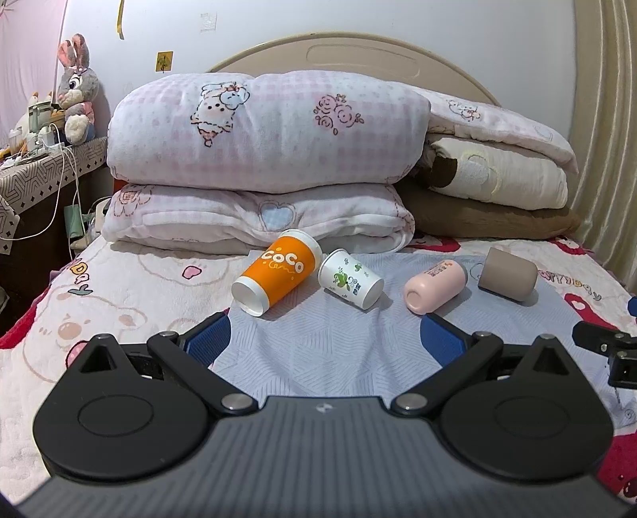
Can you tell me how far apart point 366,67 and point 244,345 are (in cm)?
95.1

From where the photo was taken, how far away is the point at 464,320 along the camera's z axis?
41.0cm

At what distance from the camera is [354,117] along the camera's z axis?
46.9cm

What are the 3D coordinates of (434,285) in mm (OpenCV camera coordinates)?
(162, 56, 403)

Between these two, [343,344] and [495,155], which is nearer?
[343,344]

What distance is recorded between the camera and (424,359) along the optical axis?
344mm

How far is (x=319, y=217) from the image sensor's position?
1.773ft

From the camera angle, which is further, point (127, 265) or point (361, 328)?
point (127, 265)

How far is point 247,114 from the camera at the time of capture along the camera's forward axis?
460mm

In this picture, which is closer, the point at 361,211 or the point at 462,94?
the point at 361,211

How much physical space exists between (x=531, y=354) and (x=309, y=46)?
1.062 metres

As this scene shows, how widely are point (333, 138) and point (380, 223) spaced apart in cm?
18.0

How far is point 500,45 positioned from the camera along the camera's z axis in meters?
0.860

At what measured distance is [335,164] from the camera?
50.5 cm

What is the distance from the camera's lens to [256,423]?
0.175 ft

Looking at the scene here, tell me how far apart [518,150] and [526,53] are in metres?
0.721

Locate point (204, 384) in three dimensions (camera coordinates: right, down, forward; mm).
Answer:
(-30, 35, 66)

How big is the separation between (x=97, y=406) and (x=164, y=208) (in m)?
0.505

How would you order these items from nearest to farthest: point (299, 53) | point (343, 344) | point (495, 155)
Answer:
point (343, 344), point (495, 155), point (299, 53)

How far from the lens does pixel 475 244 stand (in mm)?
693

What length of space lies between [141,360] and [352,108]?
488mm

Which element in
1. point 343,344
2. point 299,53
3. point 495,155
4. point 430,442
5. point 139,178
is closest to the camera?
point 430,442

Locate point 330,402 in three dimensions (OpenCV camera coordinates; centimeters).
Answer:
(0.2, 3.6, 6.1)
